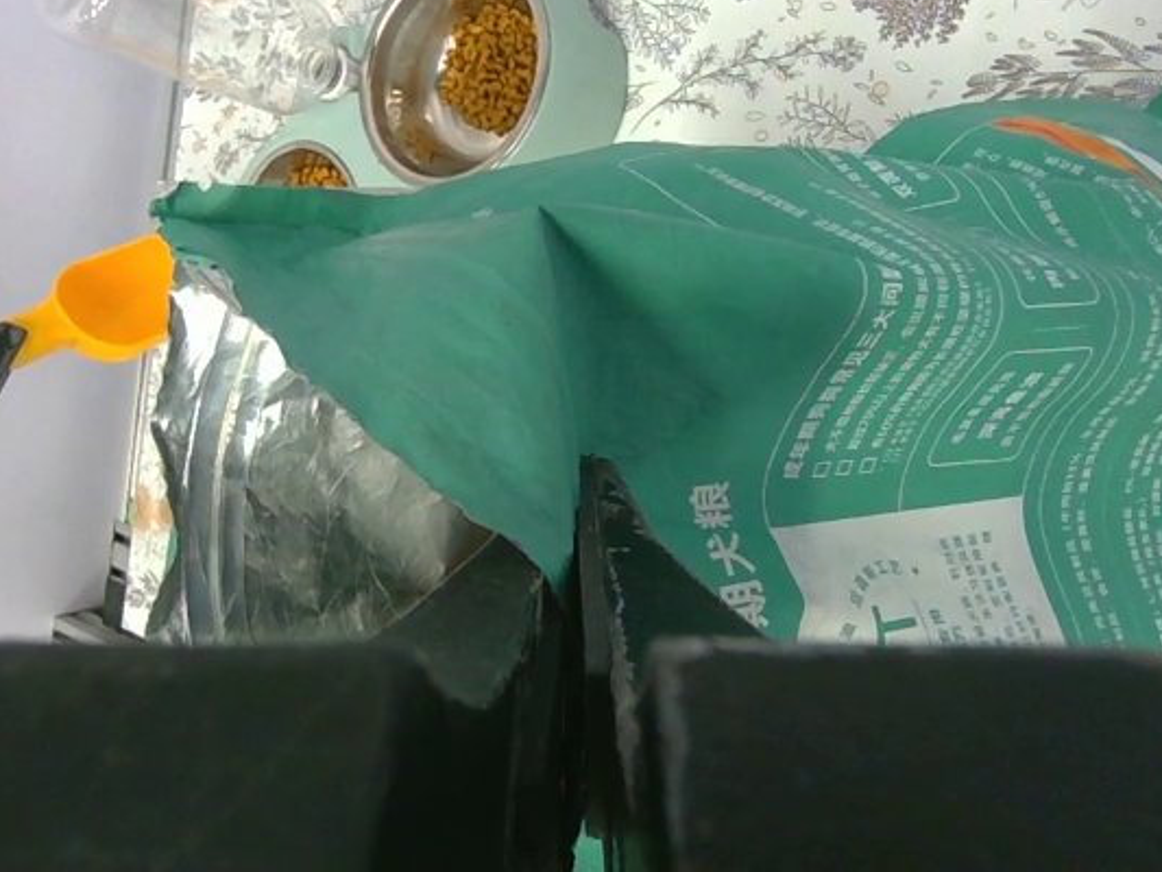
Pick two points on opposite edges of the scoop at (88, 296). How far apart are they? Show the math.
True size ≈ 5.9 cm
Endpoints: (75, 262), (112, 360)
Apparent size = √((112 − 75)² + (360 − 262)²) = 105 px
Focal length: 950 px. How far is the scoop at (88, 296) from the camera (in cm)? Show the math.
Distance from the camera = focal length × true size / apparent size = 950 × 5.9 / 105 = 53.4 cm
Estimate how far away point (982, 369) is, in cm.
17.0
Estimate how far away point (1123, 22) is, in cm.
40.2
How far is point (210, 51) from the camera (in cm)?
49.0
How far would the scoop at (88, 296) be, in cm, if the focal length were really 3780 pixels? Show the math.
Distance from the camera = focal length × true size / apparent size = 3780 × 5.9 / 105 = 212.4 cm
